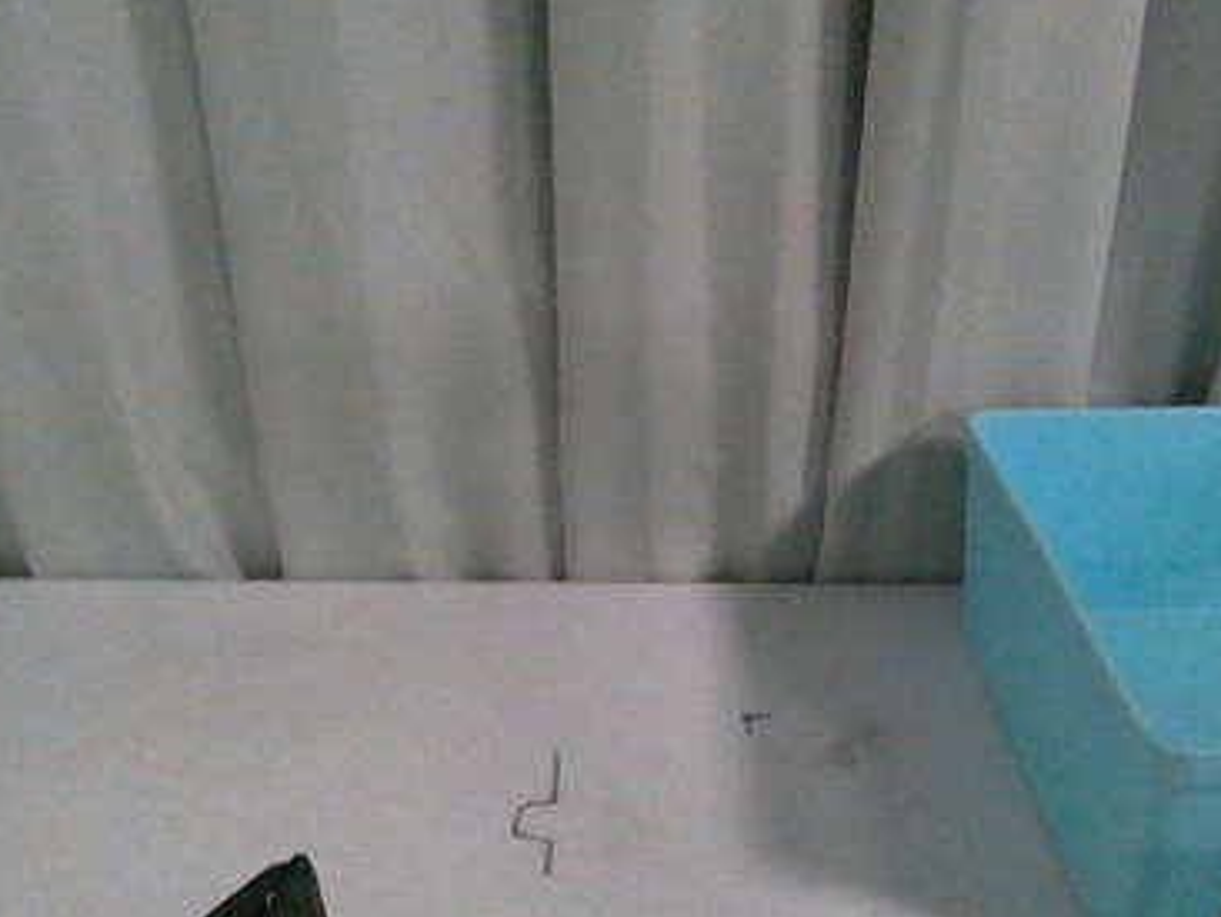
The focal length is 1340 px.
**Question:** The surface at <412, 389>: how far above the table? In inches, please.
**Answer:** 4.1

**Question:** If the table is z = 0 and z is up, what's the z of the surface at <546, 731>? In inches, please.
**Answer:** 0.0

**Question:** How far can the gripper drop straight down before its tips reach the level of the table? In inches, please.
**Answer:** 10.4

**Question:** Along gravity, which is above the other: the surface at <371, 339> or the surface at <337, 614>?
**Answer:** surface at <371, 339>

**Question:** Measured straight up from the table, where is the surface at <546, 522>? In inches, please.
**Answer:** 1.3

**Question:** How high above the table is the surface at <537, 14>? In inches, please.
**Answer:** 10.0

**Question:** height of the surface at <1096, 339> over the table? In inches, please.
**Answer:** 4.8

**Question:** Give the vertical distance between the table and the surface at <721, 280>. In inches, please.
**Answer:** 6.0

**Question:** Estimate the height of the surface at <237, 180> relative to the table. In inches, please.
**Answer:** 7.6

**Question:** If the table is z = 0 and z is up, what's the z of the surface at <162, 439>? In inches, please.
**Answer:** 3.0

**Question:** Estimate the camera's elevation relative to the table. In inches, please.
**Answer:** 13.2

